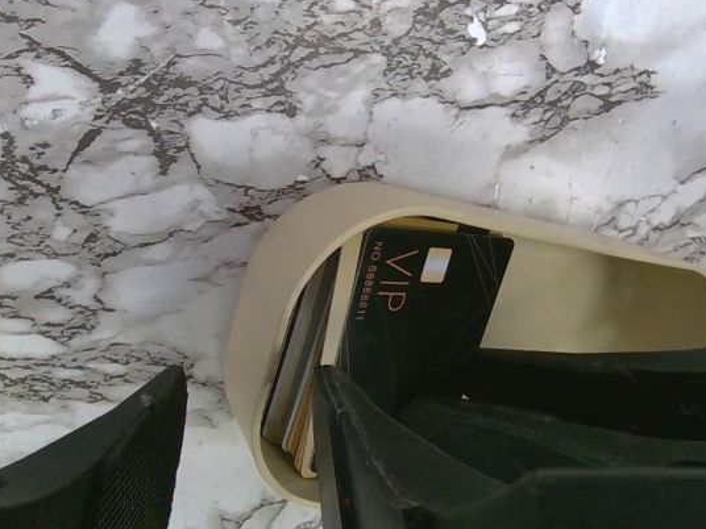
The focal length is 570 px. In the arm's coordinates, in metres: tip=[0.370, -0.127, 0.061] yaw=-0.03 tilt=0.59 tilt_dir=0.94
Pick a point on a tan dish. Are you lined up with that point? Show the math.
Tan dish: at (594, 295)
Spot straight below the gripper: (237, 360)
Offset right in the image ≈ 0.177 m
Offset up in the image ≈ -0.019 m (as if seen from straight overhead; perspective puts the point's pixel above the landing spot)
Image right, in the arm's axes = (cos(yaw), sin(yaw)) = (cos(-0.03), sin(-0.03)) = (1.000, -0.030)
Image up, in the arm's axes = (-sin(yaw), cos(yaw)) = (0.030, 1.000)
Move = offset right × image right + offset up × image up = 0.177 × (1.000, -0.030) + (-0.019) × (0.030, 1.000) = (0.176, -0.024) m
Goal = tip + move = (0.370, -0.127) + (0.176, -0.024) = (0.546, -0.151) m
Length of the move = √(0.176² + (-0.024)²) = 0.178 m
Lined up (within 0.02 m)? 0.178 ≥ 0.02, so no
